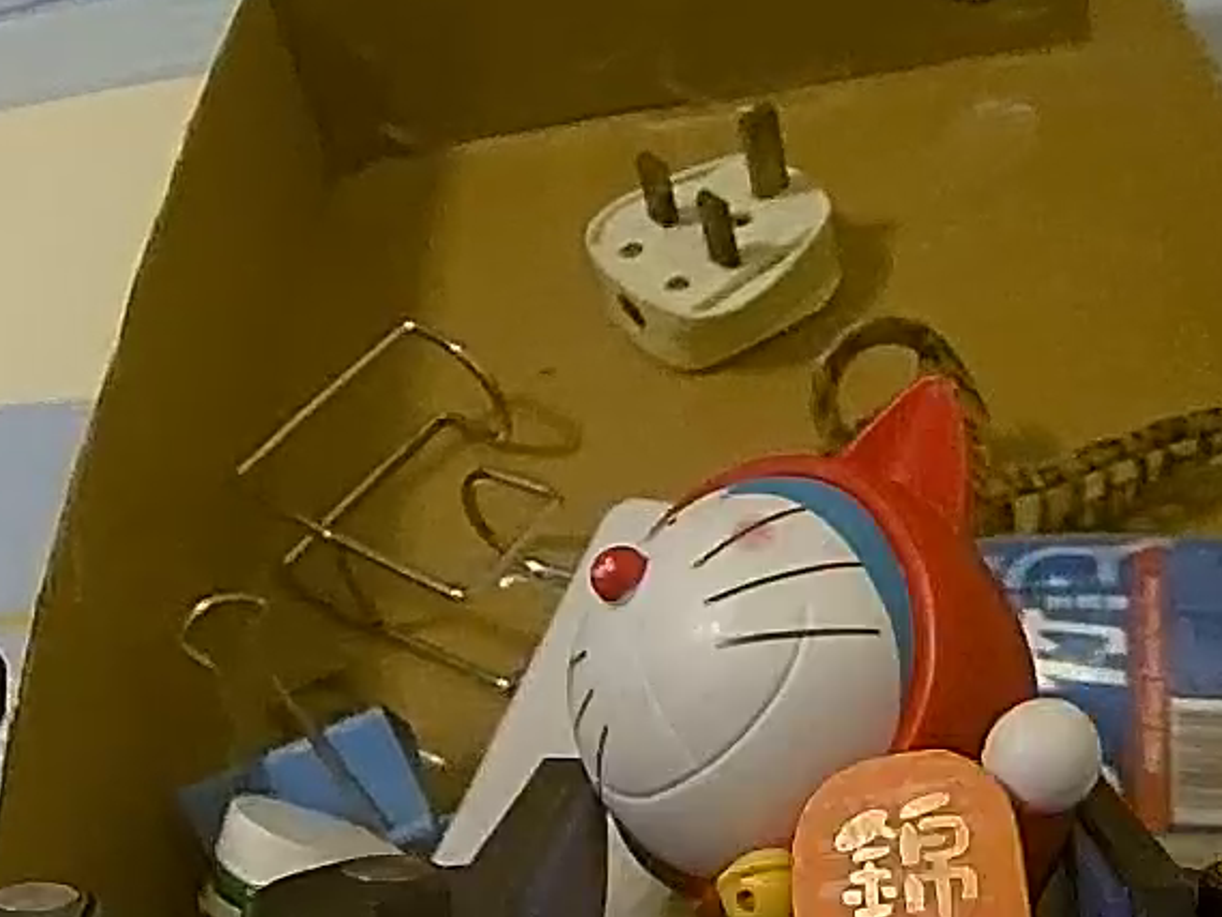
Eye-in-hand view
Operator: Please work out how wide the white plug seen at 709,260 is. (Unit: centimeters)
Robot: 5.4
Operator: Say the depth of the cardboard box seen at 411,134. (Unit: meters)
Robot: 0.415
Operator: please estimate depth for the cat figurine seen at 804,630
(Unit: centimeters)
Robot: 12.5
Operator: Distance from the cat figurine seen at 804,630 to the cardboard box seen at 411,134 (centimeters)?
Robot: 32.1
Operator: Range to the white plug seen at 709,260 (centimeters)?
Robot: 34.3
